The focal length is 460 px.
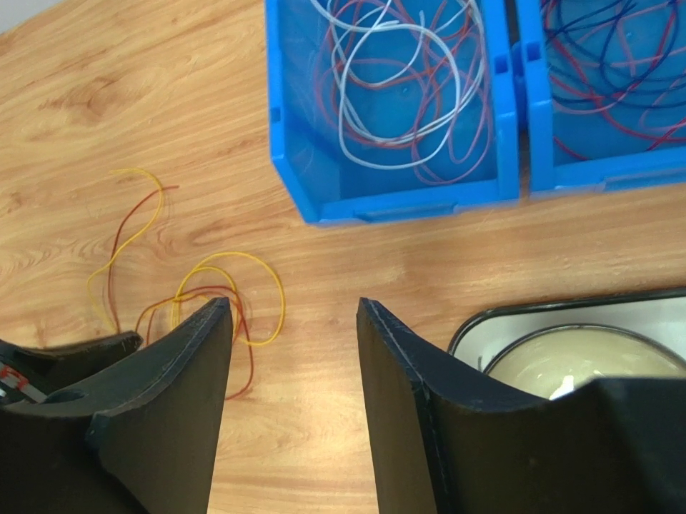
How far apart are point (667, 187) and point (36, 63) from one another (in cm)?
68.5

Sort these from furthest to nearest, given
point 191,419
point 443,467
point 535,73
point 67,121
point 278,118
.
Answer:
1. point 67,121
2. point 278,118
3. point 535,73
4. point 191,419
5. point 443,467

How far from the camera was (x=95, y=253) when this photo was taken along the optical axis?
0.495 metres

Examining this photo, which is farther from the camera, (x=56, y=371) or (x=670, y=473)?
(x=56, y=371)

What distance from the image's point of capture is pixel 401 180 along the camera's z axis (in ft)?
1.278

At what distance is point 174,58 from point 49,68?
0.655 feet

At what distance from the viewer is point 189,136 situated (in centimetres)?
46.6

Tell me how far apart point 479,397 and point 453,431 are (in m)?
0.014

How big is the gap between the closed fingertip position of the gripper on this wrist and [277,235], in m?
0.283

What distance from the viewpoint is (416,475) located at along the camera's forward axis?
77mm

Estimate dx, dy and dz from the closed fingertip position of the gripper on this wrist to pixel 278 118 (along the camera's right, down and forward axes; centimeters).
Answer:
(-2.8, -11.1, 16.3)

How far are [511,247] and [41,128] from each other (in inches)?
21.96

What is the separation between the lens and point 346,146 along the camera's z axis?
405mm

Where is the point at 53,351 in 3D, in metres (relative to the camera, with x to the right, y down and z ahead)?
(-0.217, 0.071, 0.324)

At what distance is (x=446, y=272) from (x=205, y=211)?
0.789 feet

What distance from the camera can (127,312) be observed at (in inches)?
18.69

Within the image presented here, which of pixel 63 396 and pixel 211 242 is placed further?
pixel 211 242

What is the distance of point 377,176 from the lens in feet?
1.301

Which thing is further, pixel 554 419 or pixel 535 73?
pixel 535 73

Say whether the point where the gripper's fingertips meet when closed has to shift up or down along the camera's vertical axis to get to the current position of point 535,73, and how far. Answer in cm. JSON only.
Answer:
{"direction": "up", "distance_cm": 11.6}

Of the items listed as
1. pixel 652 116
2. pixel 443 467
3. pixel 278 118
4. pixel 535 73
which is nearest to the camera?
pixel 443 467

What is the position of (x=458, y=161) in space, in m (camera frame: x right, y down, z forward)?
(0.090, -0.075, 0.375)

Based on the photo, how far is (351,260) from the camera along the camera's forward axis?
402 millimetres

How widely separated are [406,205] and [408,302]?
8.9cm

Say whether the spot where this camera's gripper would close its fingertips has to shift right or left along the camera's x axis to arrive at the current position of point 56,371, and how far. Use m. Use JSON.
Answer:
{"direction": "left", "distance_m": 0.196}

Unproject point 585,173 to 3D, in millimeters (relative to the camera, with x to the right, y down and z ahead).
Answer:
(150, -52, 302)

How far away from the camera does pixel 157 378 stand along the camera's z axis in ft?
0.262
